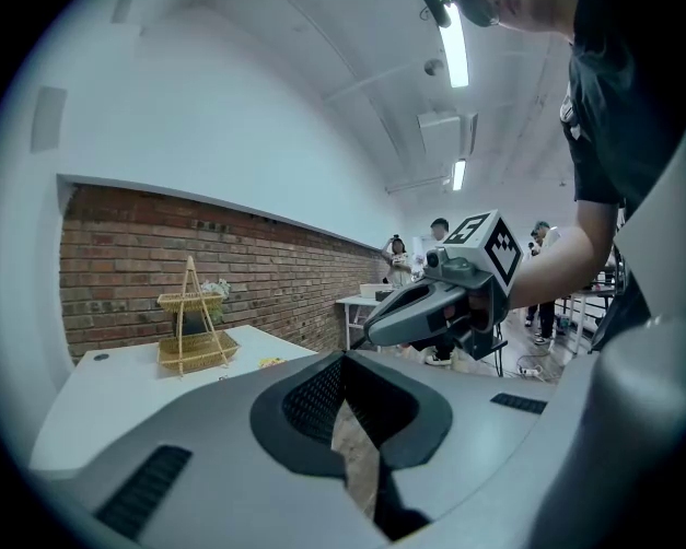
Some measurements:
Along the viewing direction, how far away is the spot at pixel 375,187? The camera is 2.63 meters from the spot at pixel 375,187.
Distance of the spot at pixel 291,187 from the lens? It's about 1.10 meters away.
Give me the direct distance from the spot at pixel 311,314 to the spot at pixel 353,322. approx 0.50 meters
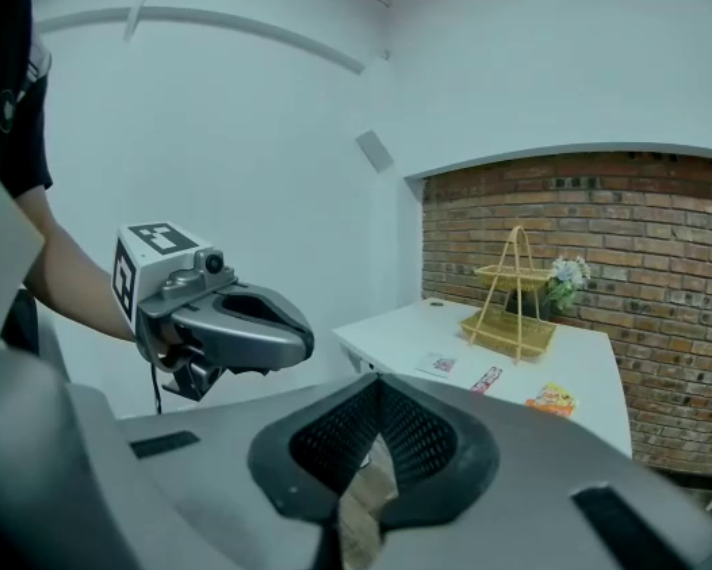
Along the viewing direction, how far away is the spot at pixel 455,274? The camera is 1.02 meters from the spot at pixel 455,274.
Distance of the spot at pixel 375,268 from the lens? It's about 1.13 meters away.
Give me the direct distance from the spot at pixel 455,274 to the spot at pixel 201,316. approx 1.10 meters
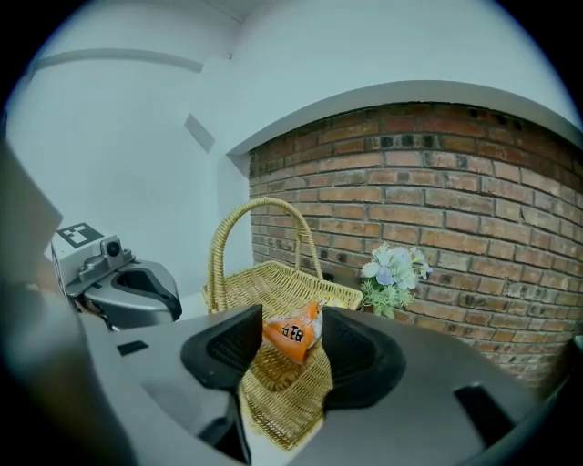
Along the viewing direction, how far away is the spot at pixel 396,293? The camera is 0.24 meters from the spot at pixel 396,293.
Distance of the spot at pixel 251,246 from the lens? It's about 0.88 meters away.
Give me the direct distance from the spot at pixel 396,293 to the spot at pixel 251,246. approx 0.81 meters
